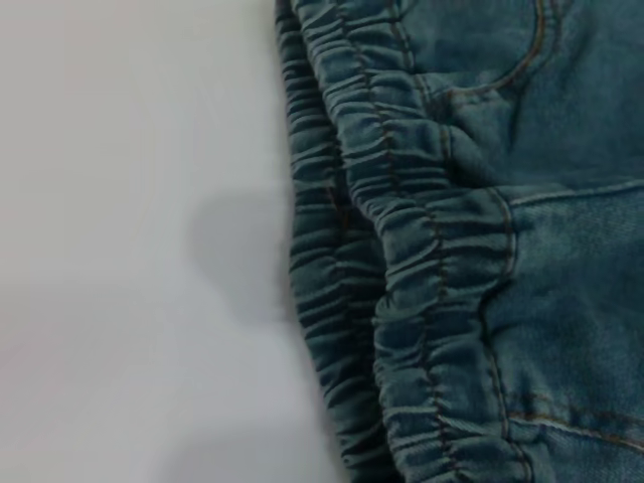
So how far away from us is the spot at pixel x=28, y=129 in this picture? No need to be exact.
243 mm.

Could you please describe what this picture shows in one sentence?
A blue denim garment with a gathered elastic waistband and brown stitching lies on a plain, pale surface.

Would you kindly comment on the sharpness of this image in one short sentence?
The image is somewhat soft, with fine detail looking smoothed.

please estimate depth for the bare white table at x=122, y=201
No need to be exact.
236 mm.

Can you tell me which is farther away, the gathered waist at x=403, y=262 or the spot at pixel x=615, y=168?
The spot at pixel x=615, y=168.

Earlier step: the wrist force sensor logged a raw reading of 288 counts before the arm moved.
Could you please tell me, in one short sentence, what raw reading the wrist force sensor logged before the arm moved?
The wrist force sensor logged a raw reading of 288 counts.

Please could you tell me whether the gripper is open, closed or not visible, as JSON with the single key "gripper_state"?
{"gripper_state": "not visible"}

Which object has the greater depth, the spot at pixel x=208, y=35 or the spot at pixel x=207, y=463?
The spot at pixel x=208, y=35.

